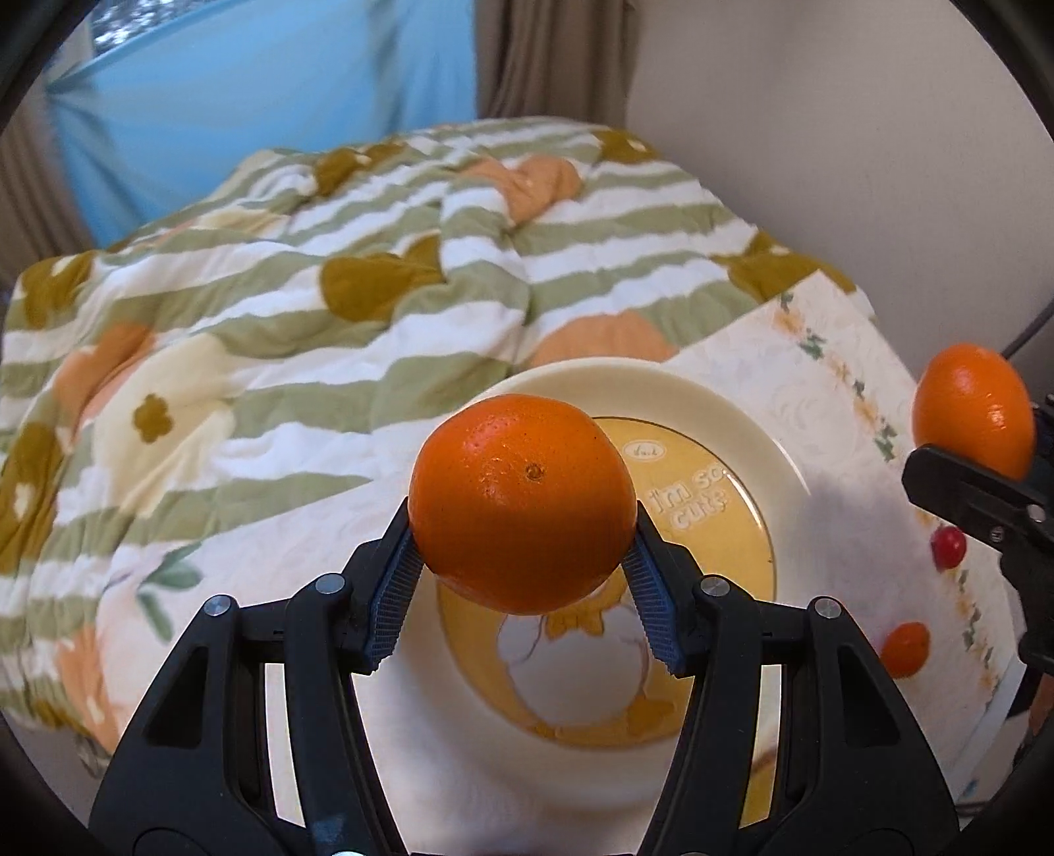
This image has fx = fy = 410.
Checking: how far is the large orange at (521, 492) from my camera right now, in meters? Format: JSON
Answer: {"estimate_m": 0.080}
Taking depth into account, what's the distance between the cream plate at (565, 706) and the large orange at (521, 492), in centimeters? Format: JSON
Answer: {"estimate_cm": 12.3}
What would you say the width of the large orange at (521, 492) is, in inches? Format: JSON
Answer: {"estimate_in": 2.1}
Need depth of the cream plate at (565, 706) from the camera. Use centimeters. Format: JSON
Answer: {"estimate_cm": 13.4}
